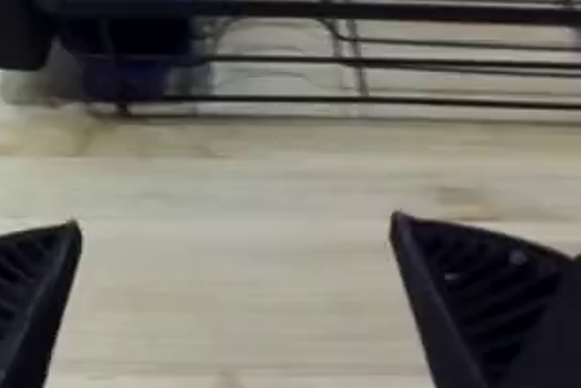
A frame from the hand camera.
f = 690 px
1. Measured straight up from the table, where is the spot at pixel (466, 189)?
0 mm.
